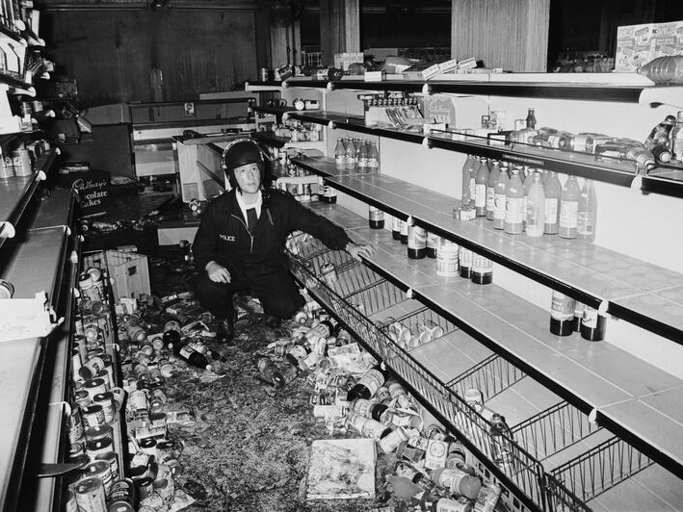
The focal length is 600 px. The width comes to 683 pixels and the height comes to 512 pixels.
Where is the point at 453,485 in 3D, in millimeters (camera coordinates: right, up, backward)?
(541, -1114, -2905)

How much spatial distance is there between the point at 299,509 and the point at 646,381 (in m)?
1.71

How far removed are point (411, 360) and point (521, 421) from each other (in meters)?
0.73

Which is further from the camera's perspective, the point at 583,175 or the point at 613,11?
the point at 613,11

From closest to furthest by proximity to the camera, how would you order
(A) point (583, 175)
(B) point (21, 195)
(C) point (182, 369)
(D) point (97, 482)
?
(A) point (583, 175), (D) point (97, 482), (B) point (21, 195), (C) point (182, 369)

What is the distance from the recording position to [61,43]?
12.9 m

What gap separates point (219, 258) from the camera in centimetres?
520

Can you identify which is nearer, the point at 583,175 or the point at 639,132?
the point at 583,175

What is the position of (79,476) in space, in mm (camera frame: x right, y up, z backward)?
(-1198, -1011, -2714)

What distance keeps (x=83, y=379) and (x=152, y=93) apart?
11615mm

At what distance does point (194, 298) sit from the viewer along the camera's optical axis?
580cm

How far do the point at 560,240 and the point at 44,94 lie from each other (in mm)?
6972

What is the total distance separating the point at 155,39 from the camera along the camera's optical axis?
44.8 ft

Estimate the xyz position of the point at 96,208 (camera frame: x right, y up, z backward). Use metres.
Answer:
(-3.82, 0.75, -9.28)

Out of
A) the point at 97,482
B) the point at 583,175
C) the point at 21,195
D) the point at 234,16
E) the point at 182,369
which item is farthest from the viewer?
the point at 234,16

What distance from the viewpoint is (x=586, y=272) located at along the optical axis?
2524 mm

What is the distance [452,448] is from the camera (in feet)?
10.6

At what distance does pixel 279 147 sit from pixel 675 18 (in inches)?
235

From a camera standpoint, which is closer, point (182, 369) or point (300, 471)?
point (300, 471)

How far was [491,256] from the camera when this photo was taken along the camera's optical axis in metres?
2.89

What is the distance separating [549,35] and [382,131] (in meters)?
1.15

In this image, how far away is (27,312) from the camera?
237cm

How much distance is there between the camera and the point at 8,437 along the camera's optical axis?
1708 mm
